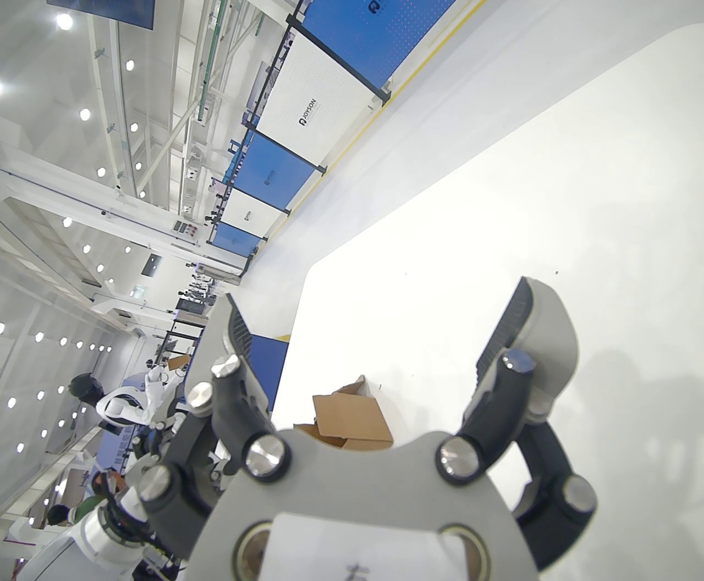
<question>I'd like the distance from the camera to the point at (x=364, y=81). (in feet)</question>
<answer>9.0</answer>
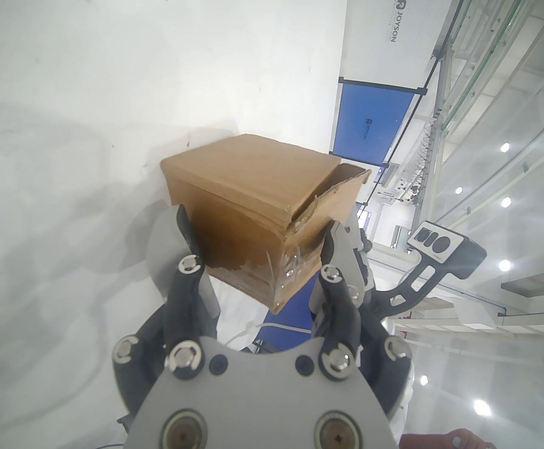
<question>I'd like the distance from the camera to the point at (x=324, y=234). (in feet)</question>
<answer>0.4</answer>
